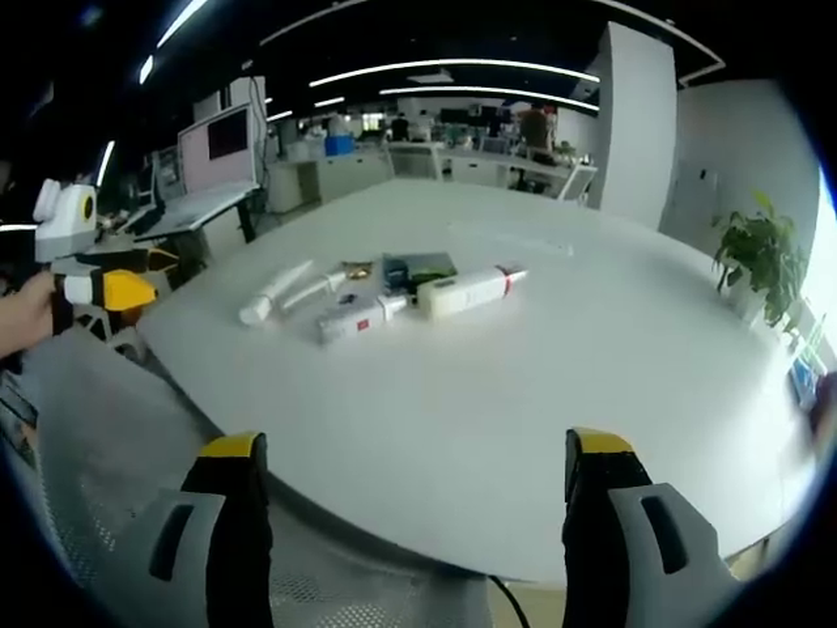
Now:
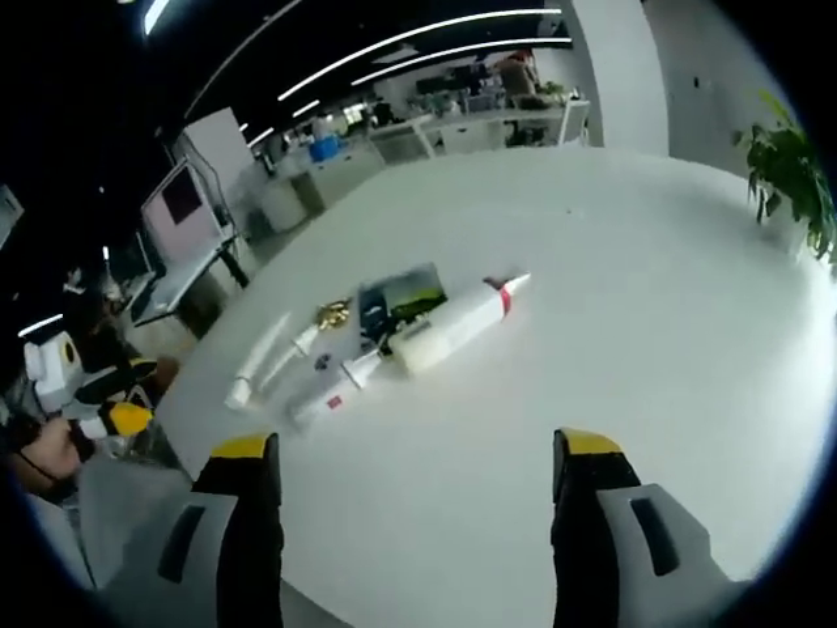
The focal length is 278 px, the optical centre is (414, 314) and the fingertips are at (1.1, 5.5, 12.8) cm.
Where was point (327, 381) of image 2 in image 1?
[361, 306]
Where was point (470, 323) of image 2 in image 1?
[481, 291]
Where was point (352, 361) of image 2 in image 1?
[384, 297]
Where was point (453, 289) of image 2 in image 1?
[465, 270]
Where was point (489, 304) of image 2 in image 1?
[499, 280]
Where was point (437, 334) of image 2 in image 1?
[459, 289]
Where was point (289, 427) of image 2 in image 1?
[311, 342]
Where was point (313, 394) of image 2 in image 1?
[346, 313]
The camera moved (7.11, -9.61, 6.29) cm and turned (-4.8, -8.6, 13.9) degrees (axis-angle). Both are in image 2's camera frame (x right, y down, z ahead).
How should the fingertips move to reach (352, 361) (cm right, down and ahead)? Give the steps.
Match in image 1: (384, 297)
Lens distortion: small
Without the rotation = (384, 297) rotated by (4.8, 8.6, -13.9) degrees = (419, 277)
Parallax in y = 277 − 361 = -84 px
Pixels from centre = 277 − 314 = -37 px
Depth = (focal length × move down − pixels from centre × move ahead) ÷ parallax = (278 × (-9.61) − (-37) × 6.29) ÷ (-84) = (-2671.58 − (-232.73)) ÷ (-84) = -2438.85 ÷ (-84) = 29.0 cm
Right of the camera ≈ -6.7 cm
Down from the camera ≈ 5.1 cm
From the fingertips = (right, down, depth) − fingertips = (-6.7, 5.1, 29.0) − (1.1, 5.5, 12.8) = (-7.8, -0.4, 16.2) cm
Between the fingers? no
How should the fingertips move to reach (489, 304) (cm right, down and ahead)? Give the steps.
Match in image 1: (499, 280)
Lens distortion: small
Without the rotation = (499, 280) rotated by (4.8, 8.6, -13.9) degrees = (534, 227)
Parallax in y = 227 − 304 = -77 px
Pixels from centre = 227 − 314 = -87 px
Depth = (focal length × move down − pixels from centre × move ahead) ÷ parallax = (278 × (-9.61) − (-87) × 6.29) ÷ (-77) = (-2671.58 − (-547.23)) ÷ (-77) = -2124.35 ÷ (-77) = 27.6 cm
Right of the camera ≈ 7.7 cm
Down from the camera ≈ -1.1 cm
From the fingertips = (right, down, depth) − fingertips = (7.7, -1.1, 27.6) − (1.1, 5.5, 12.8) = (6.6, -6.6, 14.8) cm
Between the fingers? no
